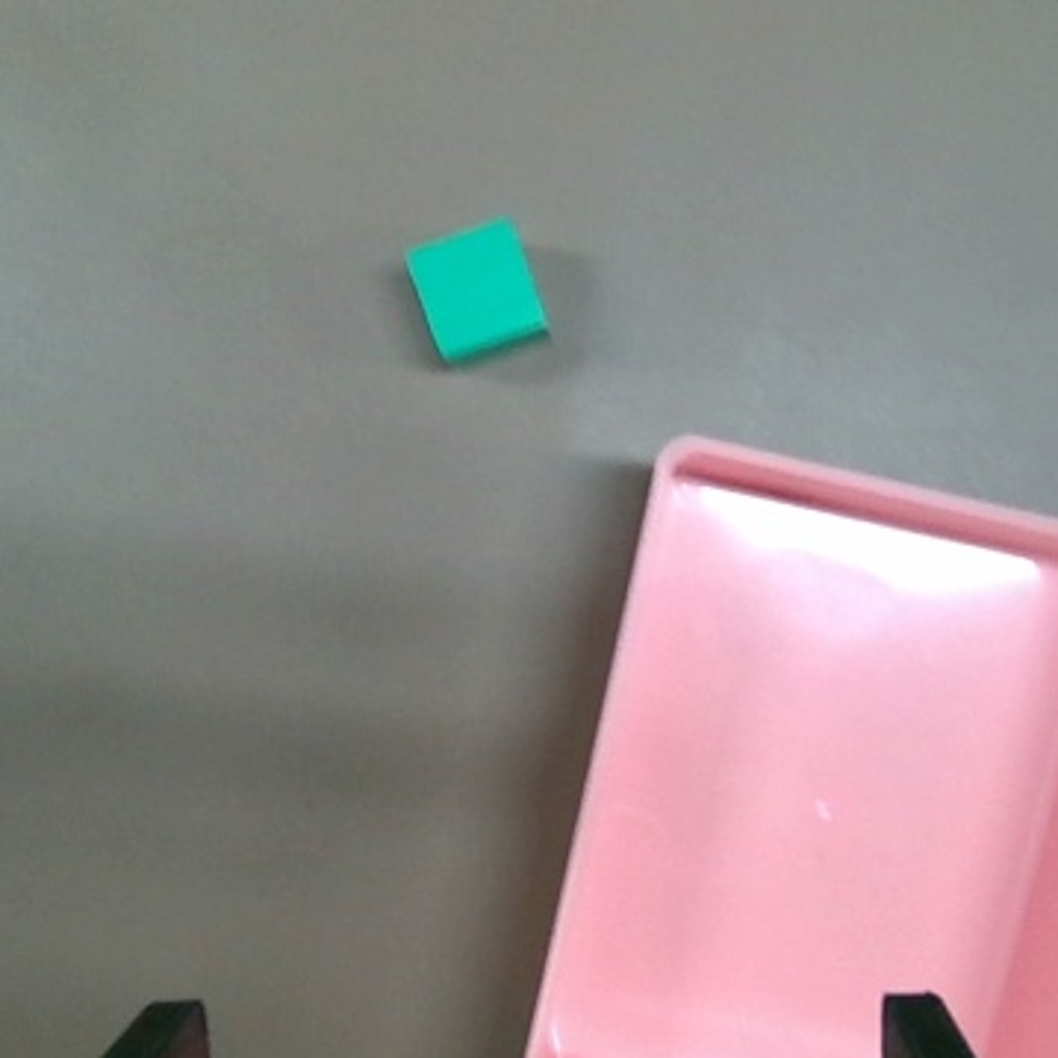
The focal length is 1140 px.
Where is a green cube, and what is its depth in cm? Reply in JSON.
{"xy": [475, 284], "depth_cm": 49.2}
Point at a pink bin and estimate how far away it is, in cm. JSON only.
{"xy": [906, 711], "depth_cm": 56.3}
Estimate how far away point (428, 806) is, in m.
0.564
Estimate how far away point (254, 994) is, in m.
0.572
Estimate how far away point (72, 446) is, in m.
0.544
